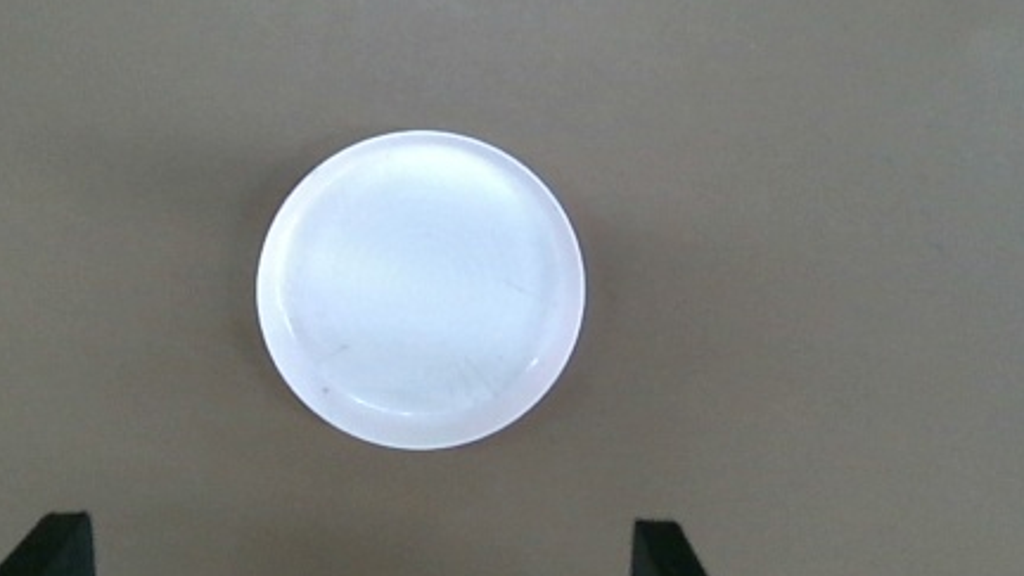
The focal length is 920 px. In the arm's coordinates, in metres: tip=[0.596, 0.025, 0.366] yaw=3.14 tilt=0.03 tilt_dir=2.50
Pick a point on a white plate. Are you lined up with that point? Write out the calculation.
White plate: pixel (418, 264)
Going straight down, the gripper lands at: (393, 228)
Error right in the picture ≈ 0.014 m
Error up in the picture ≈ -0.021 m
Picture right, in the arm's axes = (cos(yaw), sin(yaw)) = (cos(3.14), sin(3.14)) = (-1.000, 0.002)
Picture up, in the arm's axes = (-sin(yaw), cos(yaw)) = (-0.002, -1.000)
Move = error right · picture right + error up · picture up = 0.014 · (-1.000, 0.002) + (-0.021) · (-0.002, -1.000) = (-0.014, 0.021) m
New position = tip + move = (0.596, 0.025) + (-0.014, 0.021) = (0.582, 0.046) m
Length of the move = √((-0.014)² + 0.021²) = 0.025 m
Lined up (within 0.02 m)? 0.025 ≥ 0.02, so no
